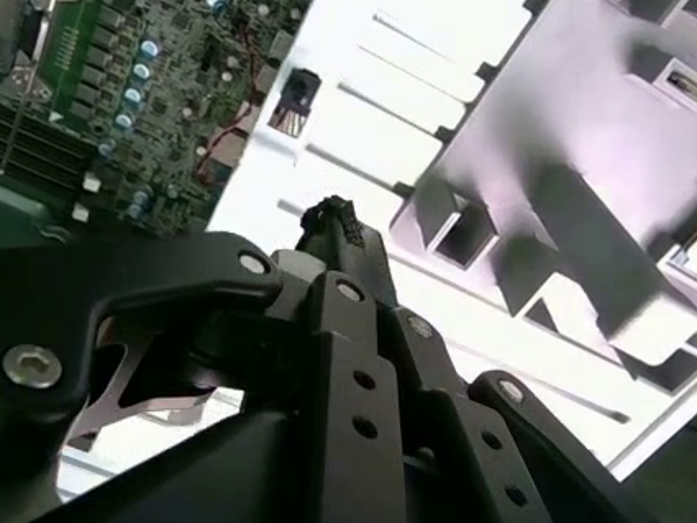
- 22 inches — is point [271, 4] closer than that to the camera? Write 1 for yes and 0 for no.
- 1
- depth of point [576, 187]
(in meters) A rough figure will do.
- That's 0.37 meters.
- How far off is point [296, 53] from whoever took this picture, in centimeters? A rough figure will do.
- About 18 centimeters from the camera.
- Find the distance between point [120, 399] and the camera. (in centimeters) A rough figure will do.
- It's about 10 centimeters away.
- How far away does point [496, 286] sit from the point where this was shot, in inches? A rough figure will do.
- It's about 17 inches away.
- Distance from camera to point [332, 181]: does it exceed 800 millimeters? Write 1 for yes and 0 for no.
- 0
